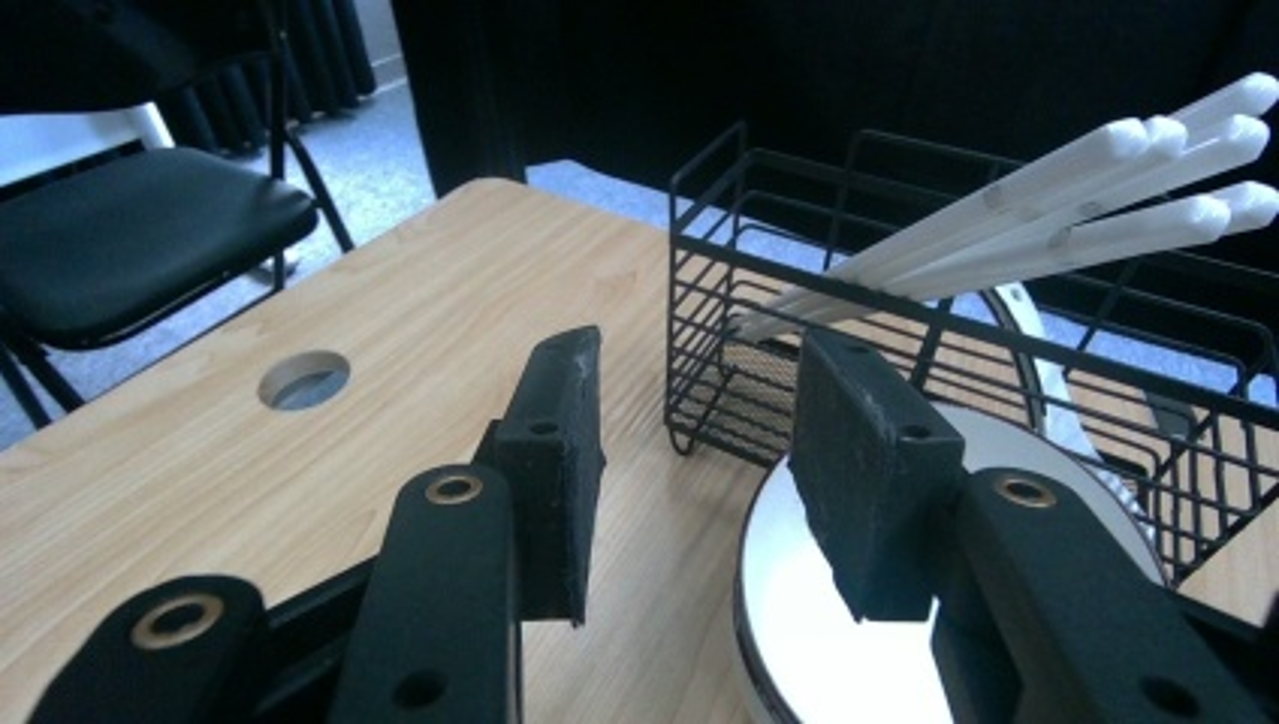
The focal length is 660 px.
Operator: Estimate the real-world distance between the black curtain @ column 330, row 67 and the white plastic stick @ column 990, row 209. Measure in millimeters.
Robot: 2433 millimeters
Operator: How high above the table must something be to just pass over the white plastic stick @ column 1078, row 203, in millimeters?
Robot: 211 millimeters
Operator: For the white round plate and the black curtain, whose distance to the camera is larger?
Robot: the black curtain
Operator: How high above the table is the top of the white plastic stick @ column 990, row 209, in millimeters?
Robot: 209 millimeters
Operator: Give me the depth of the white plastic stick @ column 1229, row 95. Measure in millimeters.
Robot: 127 millimeters
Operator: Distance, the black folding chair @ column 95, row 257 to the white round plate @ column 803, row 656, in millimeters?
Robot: 966 millimeters
